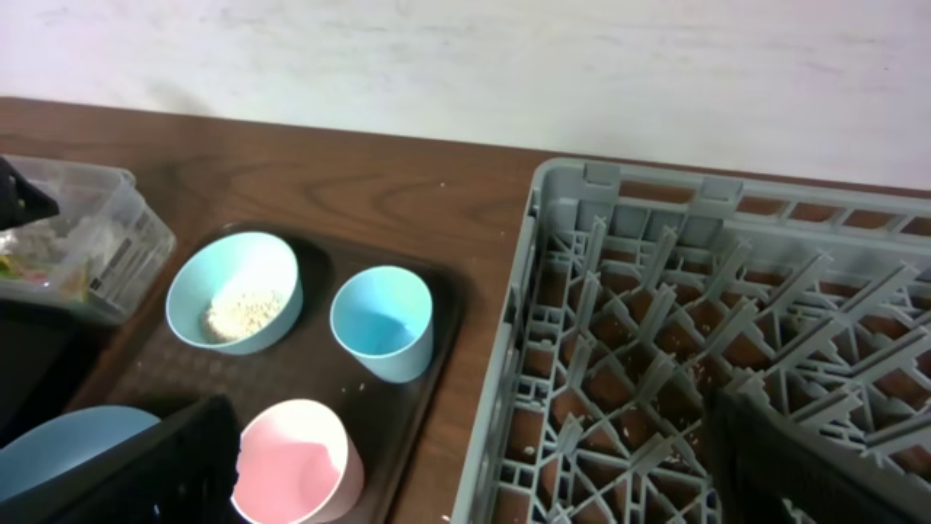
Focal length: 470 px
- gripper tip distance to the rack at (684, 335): 35.9 cm
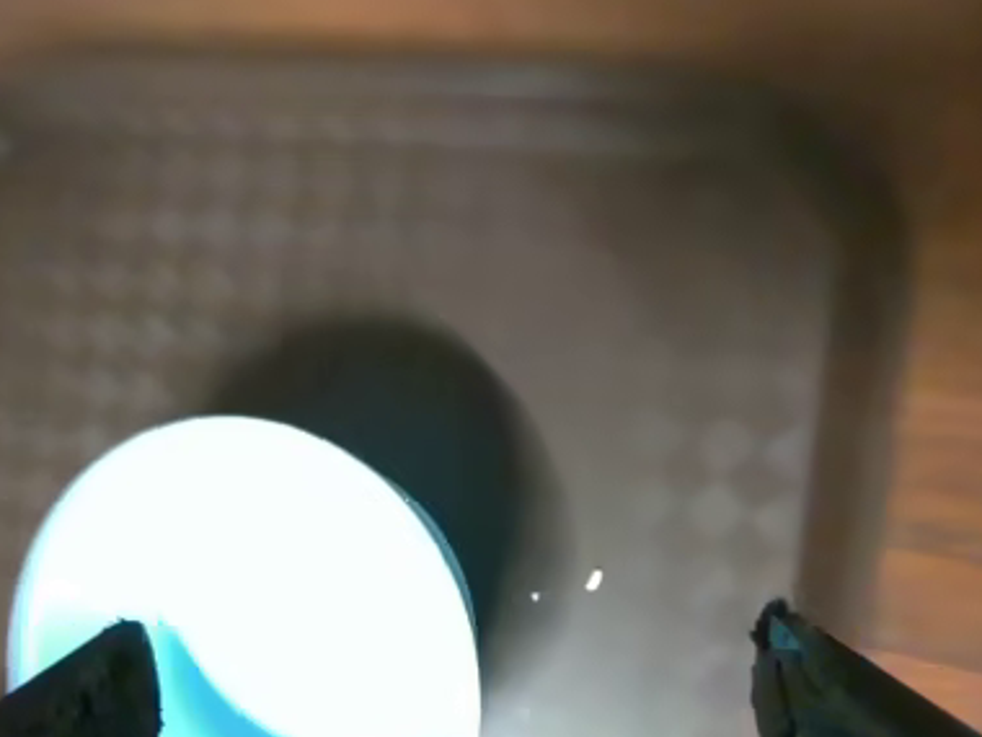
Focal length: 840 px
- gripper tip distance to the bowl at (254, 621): 15.6 cm
